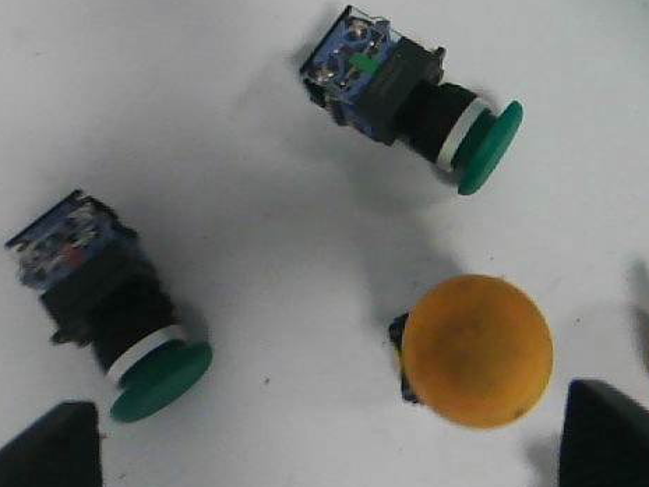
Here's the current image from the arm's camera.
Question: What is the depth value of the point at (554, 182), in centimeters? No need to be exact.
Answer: 26 cm

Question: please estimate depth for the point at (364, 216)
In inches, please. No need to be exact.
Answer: 10 in

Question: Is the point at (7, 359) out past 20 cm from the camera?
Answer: Yes

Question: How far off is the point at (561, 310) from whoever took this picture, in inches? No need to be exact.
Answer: 10 in

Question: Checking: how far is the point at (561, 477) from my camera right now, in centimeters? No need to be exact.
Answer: 10 cm

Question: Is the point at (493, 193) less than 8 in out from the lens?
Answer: No

